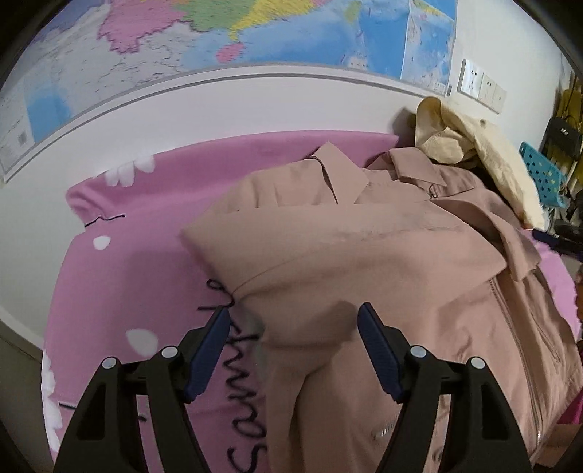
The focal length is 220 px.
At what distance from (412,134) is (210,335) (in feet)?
1.571

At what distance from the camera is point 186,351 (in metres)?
0.074

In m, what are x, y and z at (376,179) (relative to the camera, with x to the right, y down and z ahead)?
(0.123, -0.100, 0.296)

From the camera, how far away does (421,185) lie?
288mm

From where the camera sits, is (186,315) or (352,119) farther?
(352,119)

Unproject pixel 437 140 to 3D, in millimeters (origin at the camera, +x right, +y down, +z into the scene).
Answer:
(248, -182, 288)

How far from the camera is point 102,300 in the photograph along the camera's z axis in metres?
0.174

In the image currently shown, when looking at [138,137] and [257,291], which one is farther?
[138,137]

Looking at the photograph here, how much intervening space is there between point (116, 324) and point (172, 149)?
244mm

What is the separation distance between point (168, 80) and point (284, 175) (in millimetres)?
208

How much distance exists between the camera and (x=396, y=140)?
1.168 feet

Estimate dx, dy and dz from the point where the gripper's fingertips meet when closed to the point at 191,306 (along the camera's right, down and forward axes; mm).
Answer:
(-89, 17, 55)

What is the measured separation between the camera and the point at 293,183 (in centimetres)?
24.1

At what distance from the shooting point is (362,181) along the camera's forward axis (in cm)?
26.9

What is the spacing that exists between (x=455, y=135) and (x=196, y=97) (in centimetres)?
40.7

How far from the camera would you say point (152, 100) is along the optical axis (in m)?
0.209

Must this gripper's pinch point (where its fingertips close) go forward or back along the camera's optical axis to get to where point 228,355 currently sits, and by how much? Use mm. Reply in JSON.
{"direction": "forward", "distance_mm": 26}

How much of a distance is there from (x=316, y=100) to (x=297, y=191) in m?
0.169

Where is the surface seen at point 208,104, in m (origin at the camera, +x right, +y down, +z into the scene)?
(-0.111, -0.195, 0.245)

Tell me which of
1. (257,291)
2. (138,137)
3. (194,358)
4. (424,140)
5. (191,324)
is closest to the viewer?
(194,358)

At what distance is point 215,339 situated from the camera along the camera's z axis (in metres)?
0.090

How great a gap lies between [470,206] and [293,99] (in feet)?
0.979

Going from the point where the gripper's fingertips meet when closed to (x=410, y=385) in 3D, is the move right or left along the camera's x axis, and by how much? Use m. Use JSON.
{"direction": "right", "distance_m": 0.040}

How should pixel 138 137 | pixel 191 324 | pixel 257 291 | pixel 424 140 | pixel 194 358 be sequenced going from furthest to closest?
pixel 424 140 > pixel 138 137 > pixel 191 324 > pixel 257 291 > pixel 194 358

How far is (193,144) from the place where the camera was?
10.92 inches

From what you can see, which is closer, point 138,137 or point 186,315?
point 186,315

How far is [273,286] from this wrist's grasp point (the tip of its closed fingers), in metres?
0.019
